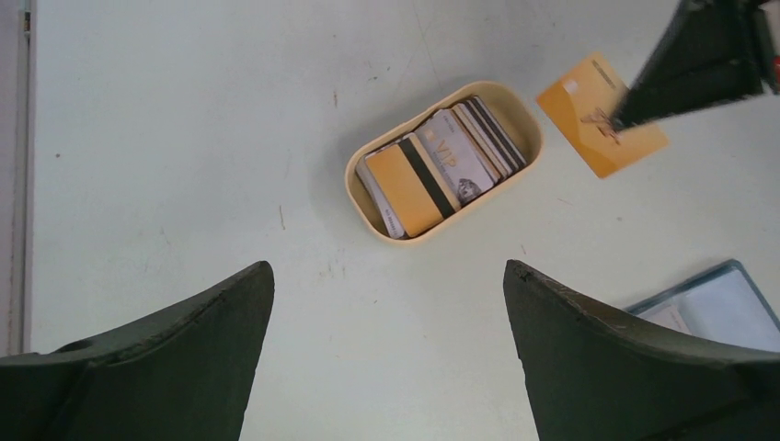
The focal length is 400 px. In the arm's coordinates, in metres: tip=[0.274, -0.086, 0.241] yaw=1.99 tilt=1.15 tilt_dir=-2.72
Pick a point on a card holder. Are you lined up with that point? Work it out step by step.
Card holder: pixel (512, 115)
Where the gripper would land, going straight down: (388, 305)
Error right in the image ~ 0.125 m
Error up in the image ~ 0.184 m
Image right, in the arm's axes = (cos(yaw), sin(yaw)) = (cos(1.99), sin(1.99)) = (-0.407, 0.913)
Image up, in the arm's axes = (-sin(yaw), cos(yaw)) = (-0.913, -0.407)
Move = error right * image right + error up * image up = 0.125 * (-0.407, 0.913) + 0.184 * (-0.913, -0.407) = (-0.219, 0.039) m
Goal = tip + move = (0.274, -0.086) + (-0.219, 0.039) = (0.055, -0.047) m
Length of the move = sqrt((-0.219)**2 + 0.039**2) = 0.222 m
Lined up (within 0.02 m)? 0.222 >= 0.02, so no
